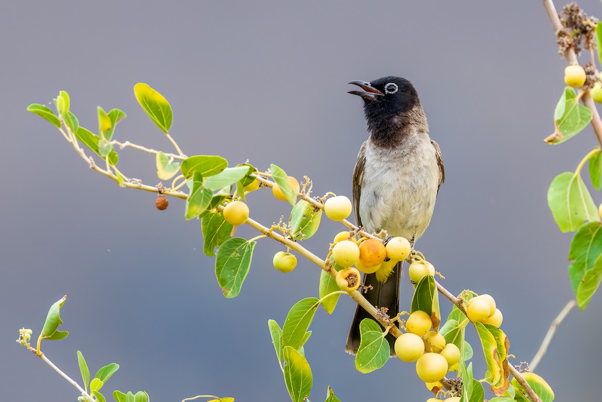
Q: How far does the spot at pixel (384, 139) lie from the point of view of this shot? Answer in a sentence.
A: Its depth is about 585 millimetres.
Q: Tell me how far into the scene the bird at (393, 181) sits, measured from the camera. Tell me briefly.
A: About 573 millimetres.
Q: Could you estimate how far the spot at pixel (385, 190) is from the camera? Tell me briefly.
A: About 574 millimetres.
